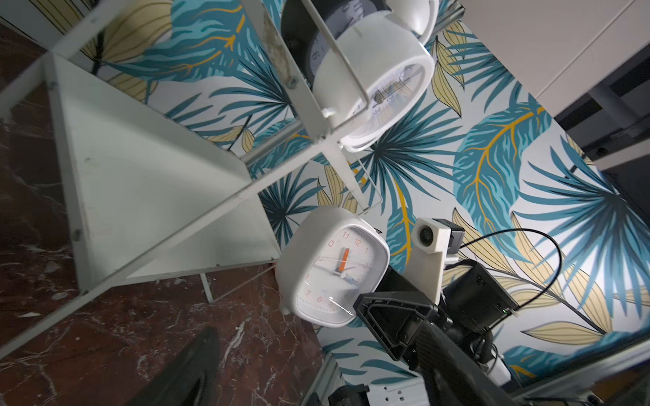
[request] Measure pixel (318, 305) to pixel (405, 131), straight line. I need it in cm. No need to be exact. Digits only.
[reply] 76
[request] Which is closer: pixel (130, 343), pixel (41, 268)?
[reply] pixel (41, 268)
[request] Which one is more in the foreground, pixel (126, 97) or pixel (405, 131)?
[reply] pixel (126, 97)
[request] Which one's further back, pixel (494, 255) or pixel (318, 305)?
[reply] pixel (494, 255)
[request] Along the viewing direction, how far away is pixel (114, 11) in cm? No need to be exact. Digits only.
[reply] 20
